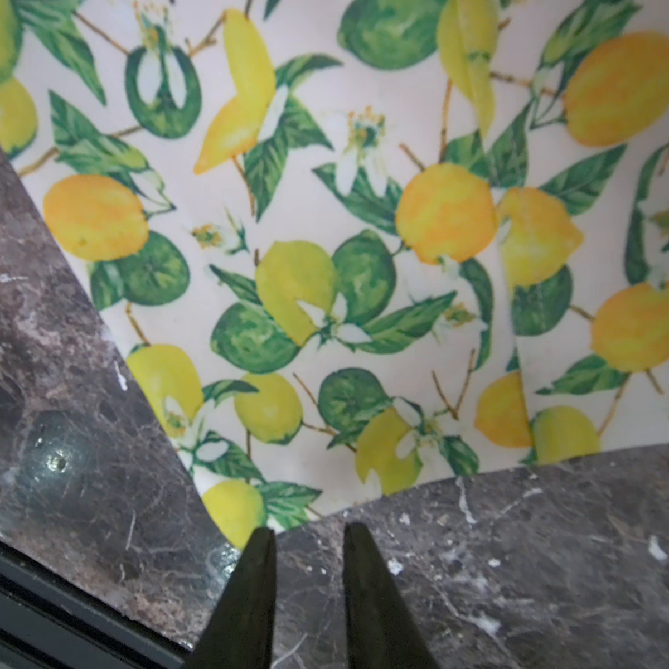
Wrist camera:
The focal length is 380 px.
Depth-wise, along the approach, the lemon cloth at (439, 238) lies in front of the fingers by 3 cm.
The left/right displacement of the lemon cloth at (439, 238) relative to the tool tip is 3 cm right.
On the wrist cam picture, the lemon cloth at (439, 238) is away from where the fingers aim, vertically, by 7 cm up.
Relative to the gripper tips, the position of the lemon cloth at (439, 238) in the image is higher.
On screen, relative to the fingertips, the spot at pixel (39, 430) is higher.
